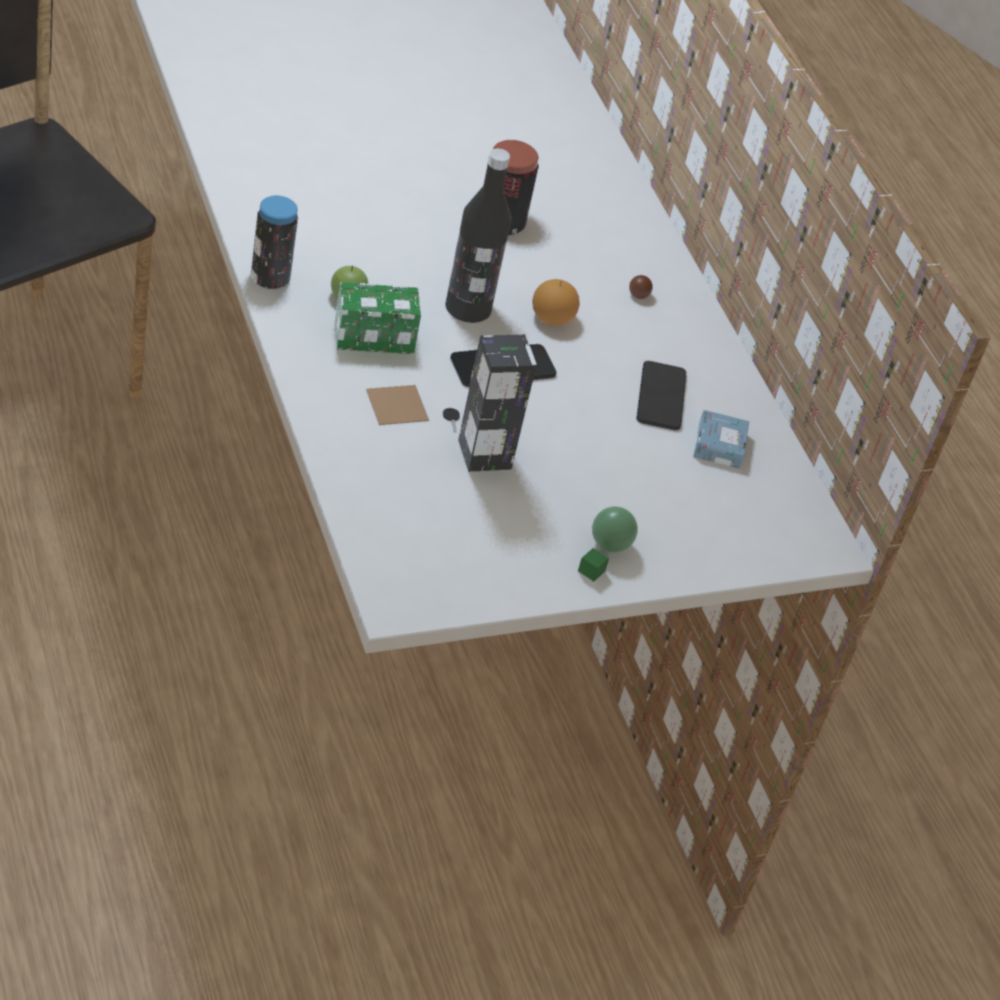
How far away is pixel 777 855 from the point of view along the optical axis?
156.34 inches

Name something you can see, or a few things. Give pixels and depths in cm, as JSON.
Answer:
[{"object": "phone", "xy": [661, 395], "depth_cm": 335.6}]

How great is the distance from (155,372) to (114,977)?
1496 mm

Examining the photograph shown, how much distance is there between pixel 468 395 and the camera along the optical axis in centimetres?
314.9

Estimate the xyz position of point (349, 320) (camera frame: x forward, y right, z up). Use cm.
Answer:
(327.6, -22.9, 27.4)

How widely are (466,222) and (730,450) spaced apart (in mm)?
534

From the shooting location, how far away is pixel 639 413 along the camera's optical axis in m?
3.317

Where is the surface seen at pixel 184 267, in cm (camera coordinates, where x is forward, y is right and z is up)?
(486.8, -71.4, 52.7)

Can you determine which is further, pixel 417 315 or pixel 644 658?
pixel 644 658

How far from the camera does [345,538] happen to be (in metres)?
3.036

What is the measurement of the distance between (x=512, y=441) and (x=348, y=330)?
336 millimetres

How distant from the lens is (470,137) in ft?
12.373

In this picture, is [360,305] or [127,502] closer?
[360,305]

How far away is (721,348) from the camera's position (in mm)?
3476

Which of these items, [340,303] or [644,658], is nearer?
[340,303]

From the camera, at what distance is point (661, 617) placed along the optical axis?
12.871 feet

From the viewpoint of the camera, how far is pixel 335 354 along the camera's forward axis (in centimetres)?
330.8

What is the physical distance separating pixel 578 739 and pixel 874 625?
74.0 centimetres
